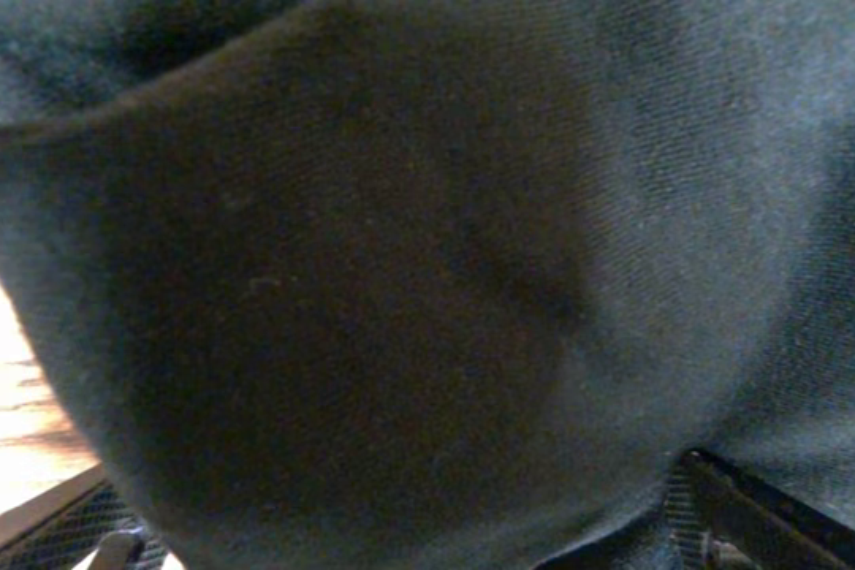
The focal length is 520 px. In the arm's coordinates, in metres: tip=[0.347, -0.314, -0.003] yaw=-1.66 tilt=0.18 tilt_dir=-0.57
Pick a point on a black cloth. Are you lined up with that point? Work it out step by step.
Black cloth: pixel (439, 254)
Going straight down, the gripper lands at: (424, 468)
Error right in the picture: about 0.002 m
Error up in the picture: about 0.040 m
Picture right, in the arm's axes = (cos(yaw), sin(yaw)) = (cos(-1.66), sin(-1.66)) = (-0.089, -0.996)
Picture up, in the arm's axes = (-sin(yaw), cos(yaw)) = (0.996, -0.089)
Move = error right * picture right + error up * picture up = 0.002 * (-0.089, -0.996) + 0.040 * (0.996, -0.089) = (0.040, -0.006) m
Target = tip + move = (0.347, -0.314) + (0.040, -0.006) = (0.387, -0.320) m
Length of the move = sqrt(0.040^2 + (-0.006)^2) = 0.040 m
Lined up (within 0.02 m)? 0.040 >= 0.02, so no
